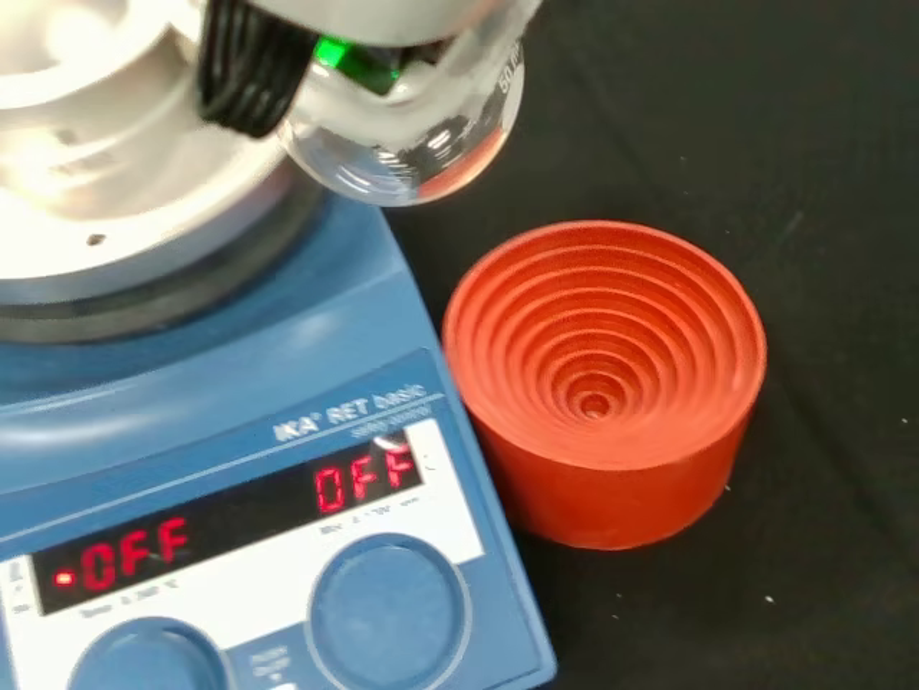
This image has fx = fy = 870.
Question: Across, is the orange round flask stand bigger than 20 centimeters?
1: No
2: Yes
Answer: 1

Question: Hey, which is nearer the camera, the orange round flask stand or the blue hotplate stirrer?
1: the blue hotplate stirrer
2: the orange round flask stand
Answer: 1

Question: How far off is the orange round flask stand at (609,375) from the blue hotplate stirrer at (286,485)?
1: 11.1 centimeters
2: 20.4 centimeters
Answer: 1

